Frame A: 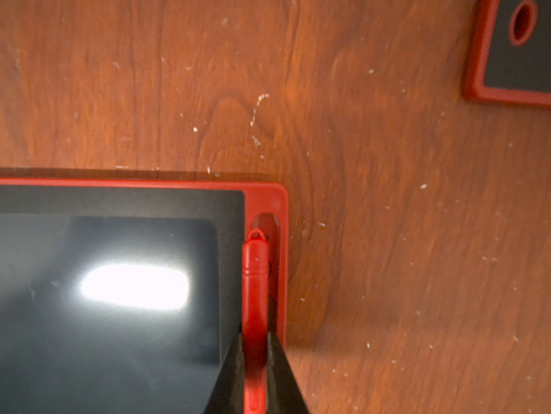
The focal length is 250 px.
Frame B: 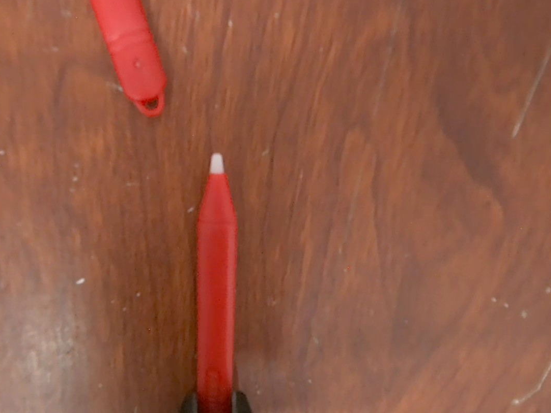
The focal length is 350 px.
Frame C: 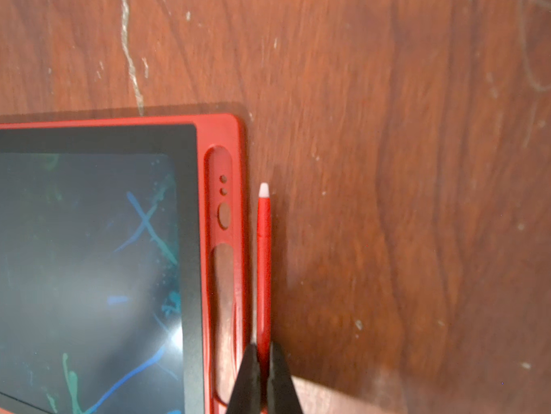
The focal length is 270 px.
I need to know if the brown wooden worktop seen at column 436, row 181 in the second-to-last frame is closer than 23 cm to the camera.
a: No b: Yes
b: Yes

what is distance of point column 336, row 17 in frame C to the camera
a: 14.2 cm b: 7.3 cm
b: 7.3 cm

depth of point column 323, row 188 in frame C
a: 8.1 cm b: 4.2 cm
a: 8.1 cm

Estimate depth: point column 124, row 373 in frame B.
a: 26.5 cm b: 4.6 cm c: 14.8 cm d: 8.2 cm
d: 8.2 cm

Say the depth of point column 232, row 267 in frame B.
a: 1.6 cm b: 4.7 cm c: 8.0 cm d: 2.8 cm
c: 8.0 cm

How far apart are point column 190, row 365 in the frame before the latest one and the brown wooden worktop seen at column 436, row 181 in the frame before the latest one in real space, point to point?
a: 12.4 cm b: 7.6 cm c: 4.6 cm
b: 7.6 cm

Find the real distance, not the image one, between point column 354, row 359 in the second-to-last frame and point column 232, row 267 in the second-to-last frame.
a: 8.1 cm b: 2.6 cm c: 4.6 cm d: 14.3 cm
c: 4.6 cm

